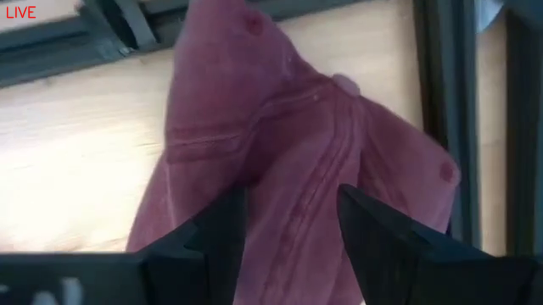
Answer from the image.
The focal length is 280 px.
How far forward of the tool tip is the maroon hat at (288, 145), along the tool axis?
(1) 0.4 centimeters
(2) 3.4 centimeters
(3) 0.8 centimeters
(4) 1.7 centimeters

2

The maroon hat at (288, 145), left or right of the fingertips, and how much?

Left by 0.2 centimeters

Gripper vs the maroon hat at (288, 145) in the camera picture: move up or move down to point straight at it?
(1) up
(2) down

1

